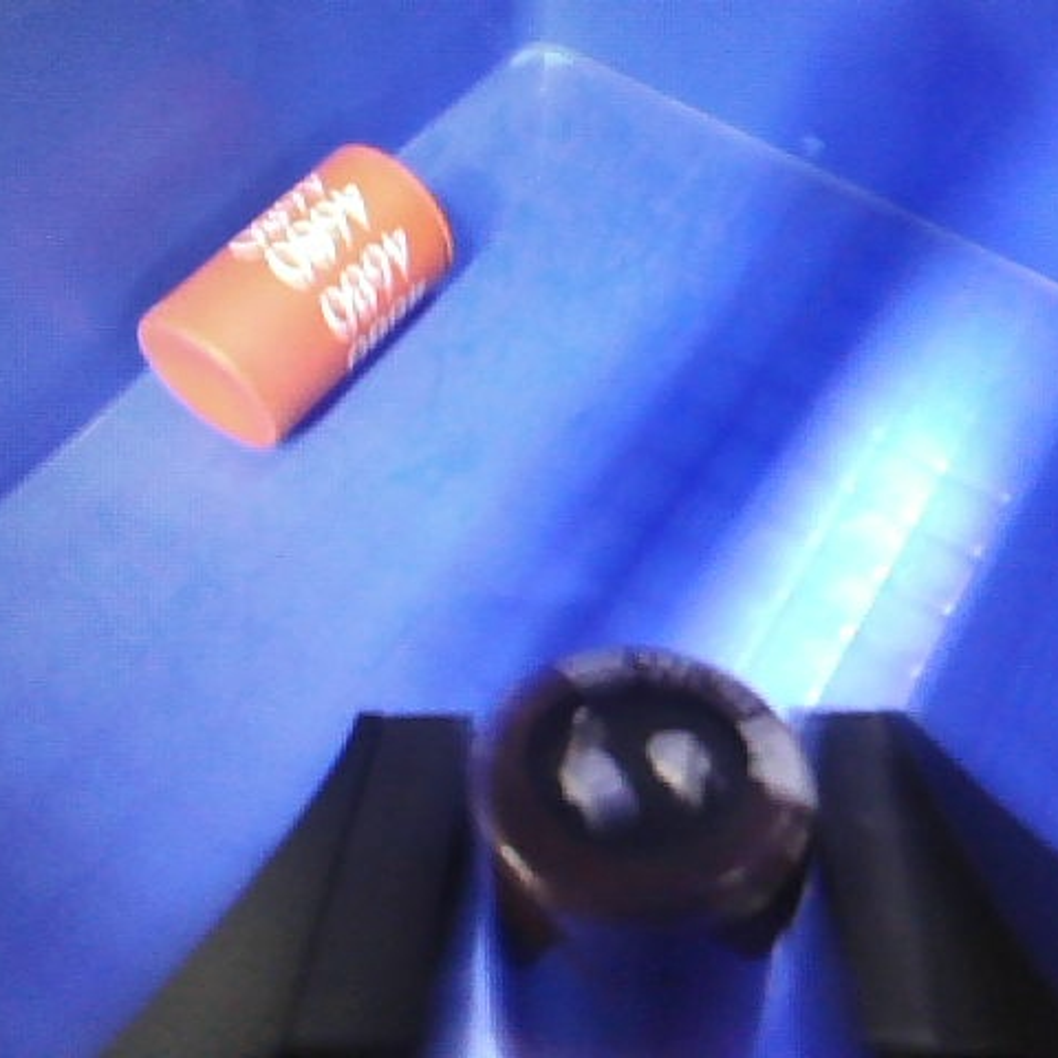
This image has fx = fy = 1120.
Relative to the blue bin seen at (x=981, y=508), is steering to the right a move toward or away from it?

Toward

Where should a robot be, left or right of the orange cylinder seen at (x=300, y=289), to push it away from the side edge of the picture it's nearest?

Left

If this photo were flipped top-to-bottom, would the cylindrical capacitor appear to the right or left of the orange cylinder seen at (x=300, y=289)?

Right

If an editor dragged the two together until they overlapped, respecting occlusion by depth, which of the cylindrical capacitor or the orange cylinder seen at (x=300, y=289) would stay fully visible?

The cylindrical capacitor

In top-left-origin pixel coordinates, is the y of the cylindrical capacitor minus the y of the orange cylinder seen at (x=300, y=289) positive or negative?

Positive

